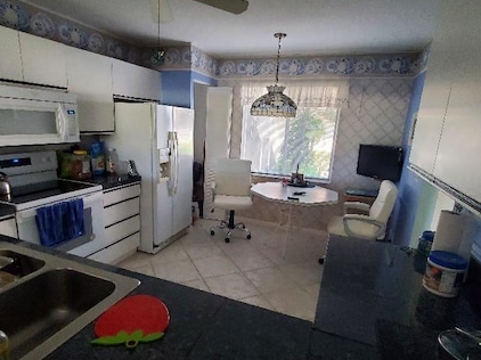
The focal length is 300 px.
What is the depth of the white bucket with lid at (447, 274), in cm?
113.0
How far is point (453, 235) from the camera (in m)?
1.240
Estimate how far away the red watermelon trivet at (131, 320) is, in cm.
89.1
